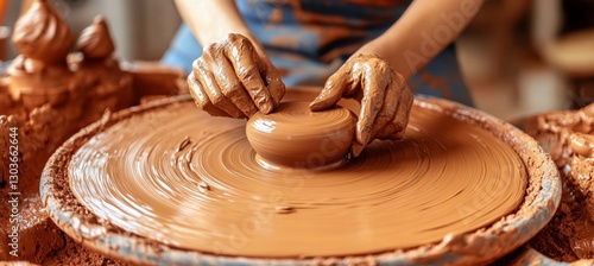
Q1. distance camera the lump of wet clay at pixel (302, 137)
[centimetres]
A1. 104.0 centimetres

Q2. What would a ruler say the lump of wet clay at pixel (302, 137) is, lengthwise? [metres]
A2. 0.113 metres

